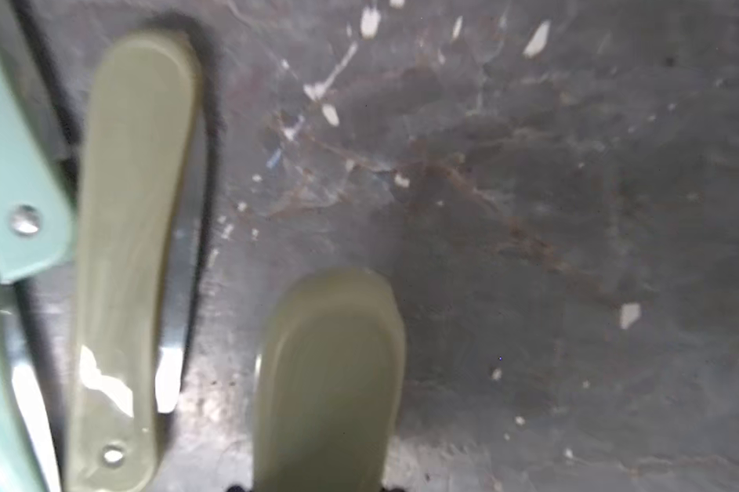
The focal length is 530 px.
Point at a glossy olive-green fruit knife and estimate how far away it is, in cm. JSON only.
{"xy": [146, 129], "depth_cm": 11.3}
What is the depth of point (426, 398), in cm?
12.4
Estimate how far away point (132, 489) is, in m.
0.124
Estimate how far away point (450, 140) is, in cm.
11.6
